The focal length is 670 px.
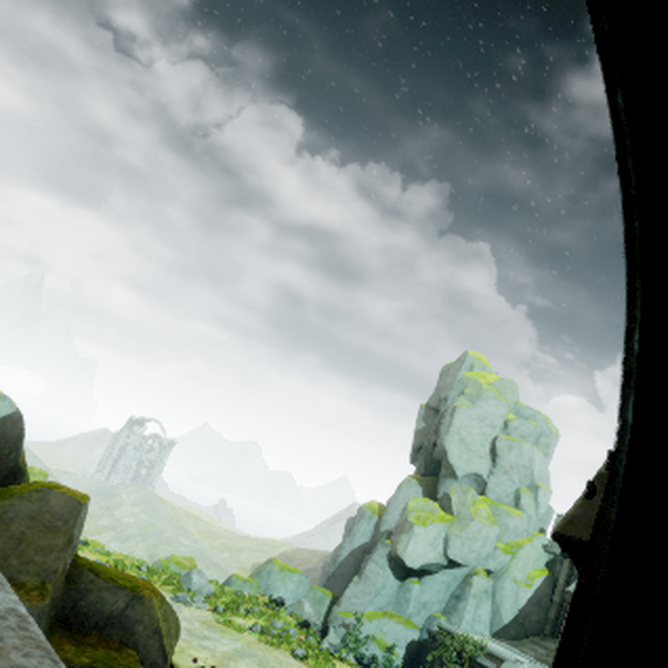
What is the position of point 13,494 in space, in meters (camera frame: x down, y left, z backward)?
(3.53, 6.66, -15.66)

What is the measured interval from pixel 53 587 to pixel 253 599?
23.0 m

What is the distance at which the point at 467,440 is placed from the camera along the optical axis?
42.6 meters

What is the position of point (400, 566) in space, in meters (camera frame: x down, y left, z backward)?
(13.33, -4.08, -37.58)

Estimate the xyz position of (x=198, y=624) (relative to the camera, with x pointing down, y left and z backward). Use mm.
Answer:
(12135, 5275, -28538)

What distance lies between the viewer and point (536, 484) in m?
41.3

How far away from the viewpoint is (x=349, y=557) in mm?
44263

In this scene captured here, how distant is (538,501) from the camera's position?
131 ft

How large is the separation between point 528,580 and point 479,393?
12873mm

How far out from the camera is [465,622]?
35.4 metres

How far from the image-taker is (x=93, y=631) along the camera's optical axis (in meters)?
15.9

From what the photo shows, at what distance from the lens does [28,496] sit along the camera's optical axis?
1560cm

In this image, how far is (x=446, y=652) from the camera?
32.7 m

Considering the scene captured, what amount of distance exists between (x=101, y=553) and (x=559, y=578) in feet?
82.6

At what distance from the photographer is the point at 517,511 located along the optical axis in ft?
130
